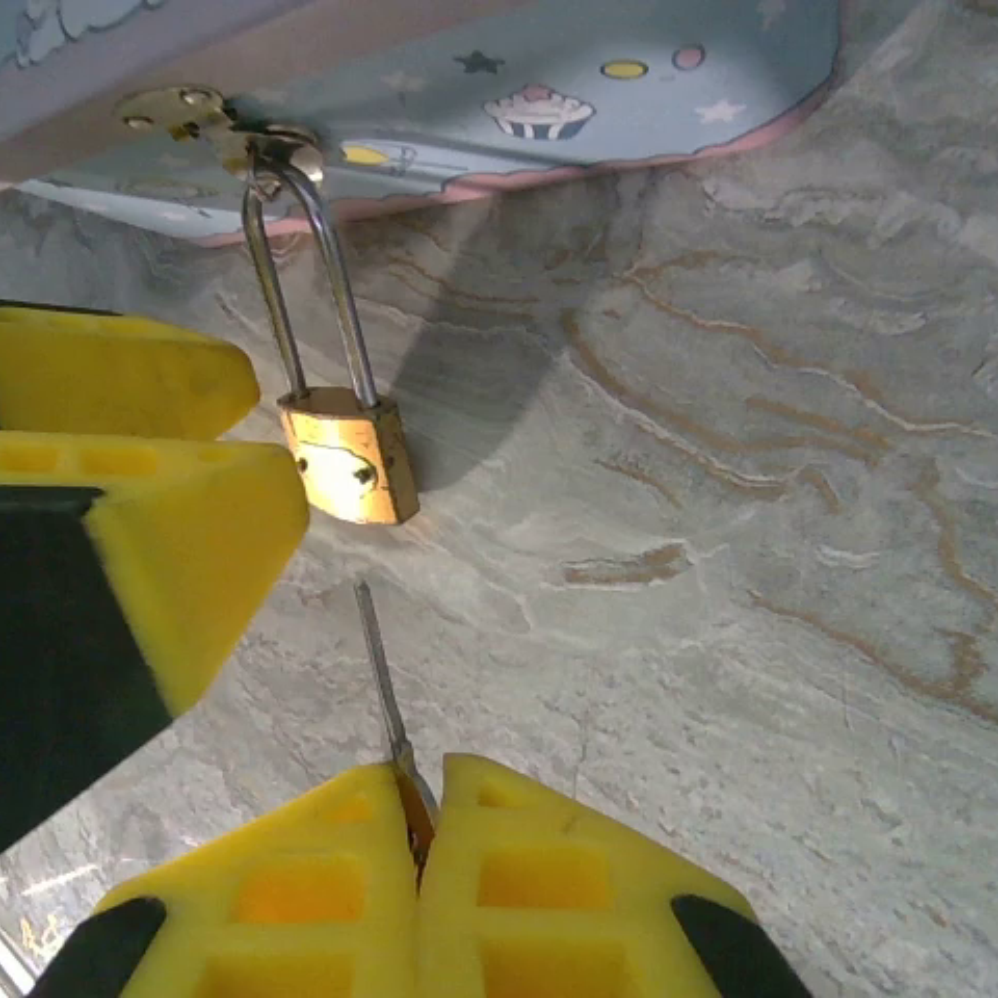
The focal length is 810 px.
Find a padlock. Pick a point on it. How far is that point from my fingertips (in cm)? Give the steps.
Where the fingertips would meet: at (417, 807), depth ≈ 9.3 cm
Padlock: at (344, 431), depth ≈ 16.3 cm
Forward = object depth - fingertip depth = 16.3 - 9.3 = 7.0 cm
Right of the fingertips ≈ -1.4 cm
Down from the fingertips ≈ -4.9 cm
Distance = √(forward² + right² + down²) = √(7.0² + (-1.4)² + (-4.9)²) = 8.7 cm
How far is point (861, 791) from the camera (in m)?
0.122
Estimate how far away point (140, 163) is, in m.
0.158
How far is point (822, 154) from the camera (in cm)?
12.7
